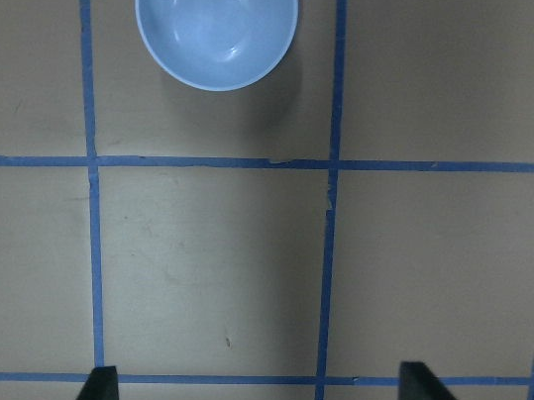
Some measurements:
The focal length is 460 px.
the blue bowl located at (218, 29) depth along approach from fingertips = 29 cm.
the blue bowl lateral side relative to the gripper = Left.
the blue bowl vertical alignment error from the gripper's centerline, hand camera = Up by 19 cm.
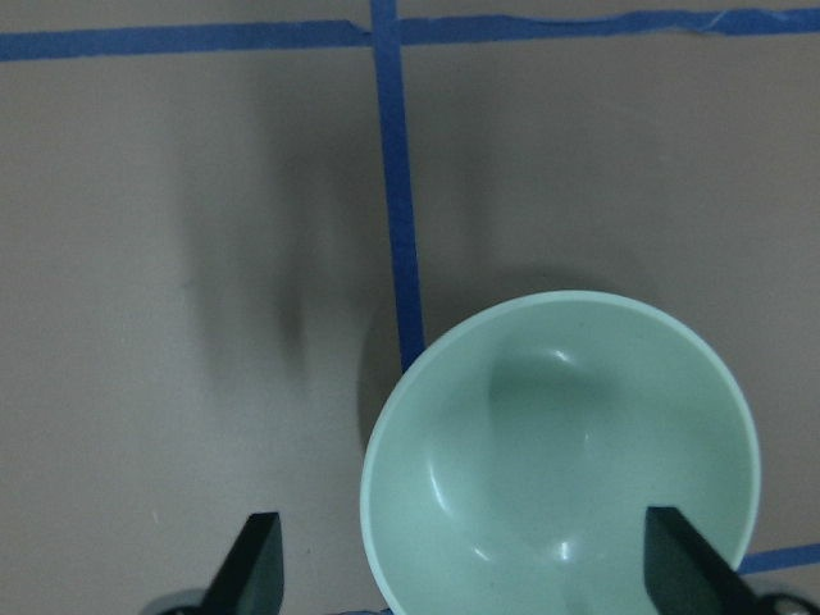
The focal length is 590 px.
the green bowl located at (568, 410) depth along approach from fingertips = 8 cm.
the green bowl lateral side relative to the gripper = Right.
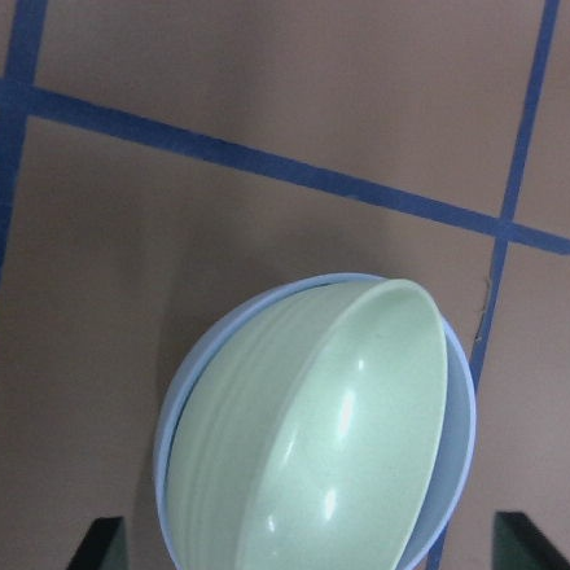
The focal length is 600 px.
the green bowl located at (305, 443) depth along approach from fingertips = 10 cm.
